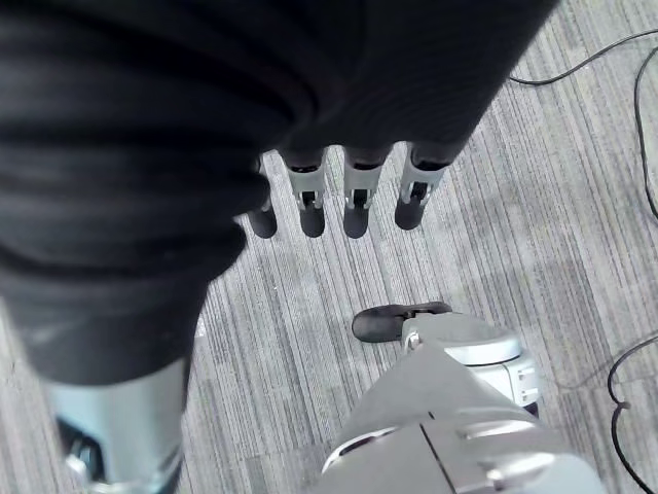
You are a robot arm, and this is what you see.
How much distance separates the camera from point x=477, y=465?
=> Around 13.2 centimeters
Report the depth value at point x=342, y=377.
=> Around 59.9 centimeters
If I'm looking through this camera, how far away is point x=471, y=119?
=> Around 9.3 centimeters
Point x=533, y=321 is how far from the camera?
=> Around 56.7 centimeters
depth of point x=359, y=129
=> Around 8.8 centimeters
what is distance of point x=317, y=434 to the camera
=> Around 60.9 centimeters
